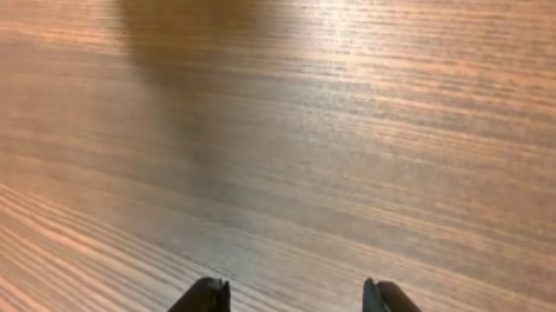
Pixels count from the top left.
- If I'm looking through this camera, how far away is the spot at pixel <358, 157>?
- 272 mm.
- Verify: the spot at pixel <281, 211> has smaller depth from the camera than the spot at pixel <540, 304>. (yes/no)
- No.
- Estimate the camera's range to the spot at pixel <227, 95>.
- 314 mm.
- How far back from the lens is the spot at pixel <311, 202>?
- 290 mm.
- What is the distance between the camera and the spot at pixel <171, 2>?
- 332 mm.
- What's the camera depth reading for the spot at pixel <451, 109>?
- 243 mm.
